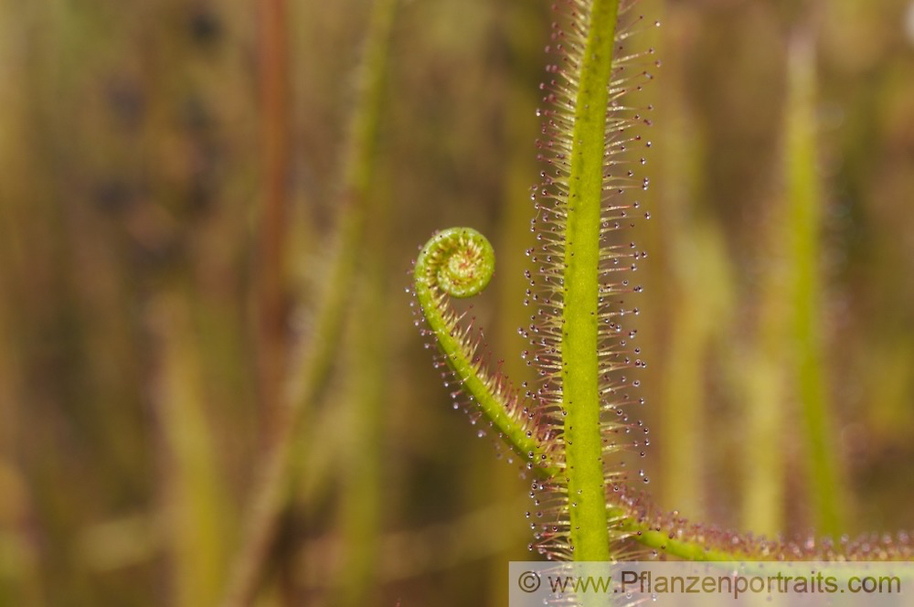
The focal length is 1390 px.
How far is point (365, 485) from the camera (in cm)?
24.5
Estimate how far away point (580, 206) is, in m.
0.119
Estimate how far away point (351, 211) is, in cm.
20.2
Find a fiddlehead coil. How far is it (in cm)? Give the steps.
Position in the image: (461, 346)
Endpoints: (433, 237), (537, 473)
Apparent size = sqrt((537 - 433)^2 + (473 - 237)^2) = 258 px
Physical size: about 2.3 cm
Depth = focal length * physical size / apparent size = 1390 * 2.3 / 258 = 12.4 cm
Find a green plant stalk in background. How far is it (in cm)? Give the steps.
Position in the image: (807, 283)
Endpoints: (796, 35), (822, 532)
Apparent size = sqrt((822 - 796)^2 + (532 - 35)^2) = 498 px
Physical size: about 7.0 cm
Depth = focal length * physical size / apparent size = 1390 * 7.0 / 498 = 19.5 cm
